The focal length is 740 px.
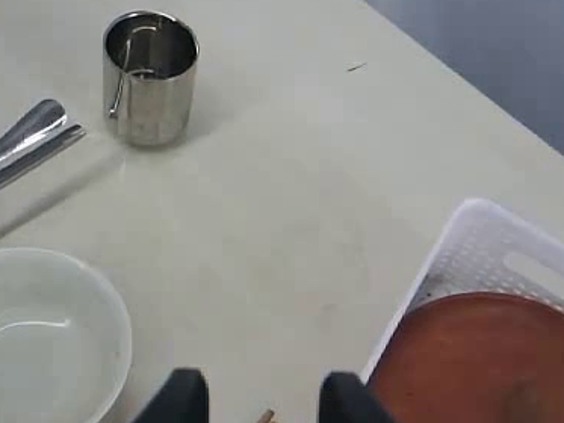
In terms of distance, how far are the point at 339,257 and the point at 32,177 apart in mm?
234

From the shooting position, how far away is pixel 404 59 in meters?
0.684

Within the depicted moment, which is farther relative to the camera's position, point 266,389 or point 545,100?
point 545,100

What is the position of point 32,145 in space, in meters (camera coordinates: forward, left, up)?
(0.554, 0.187, 0.049)

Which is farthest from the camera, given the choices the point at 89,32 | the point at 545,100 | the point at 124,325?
the point at 545,100

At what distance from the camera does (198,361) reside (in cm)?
49.0

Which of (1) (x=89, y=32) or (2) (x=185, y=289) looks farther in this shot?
(1) (x=89, y=32)

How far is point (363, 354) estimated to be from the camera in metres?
0.516

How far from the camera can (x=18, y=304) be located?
460 mm

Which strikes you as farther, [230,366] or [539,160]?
[539,160]

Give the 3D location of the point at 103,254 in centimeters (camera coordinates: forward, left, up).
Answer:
(51.9, 12.6, -3.0)

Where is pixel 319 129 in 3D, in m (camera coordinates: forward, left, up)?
(0.621, -0.031, 0.068)

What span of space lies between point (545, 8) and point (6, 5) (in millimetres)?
616

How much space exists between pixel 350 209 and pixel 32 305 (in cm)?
24.9

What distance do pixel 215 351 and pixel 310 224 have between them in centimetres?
12.9

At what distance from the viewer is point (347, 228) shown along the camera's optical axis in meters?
0.571

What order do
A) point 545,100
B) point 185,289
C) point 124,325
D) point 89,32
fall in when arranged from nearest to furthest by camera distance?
point 124,325 < point 185,289 < point 89,32 < point 545,100

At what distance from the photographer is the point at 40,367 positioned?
456mm

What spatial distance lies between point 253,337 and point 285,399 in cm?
4.7

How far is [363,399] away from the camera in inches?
4.15

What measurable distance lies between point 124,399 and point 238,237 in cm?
14.6

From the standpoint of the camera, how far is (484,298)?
0.523 meters

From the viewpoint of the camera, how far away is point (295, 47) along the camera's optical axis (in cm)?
66.6
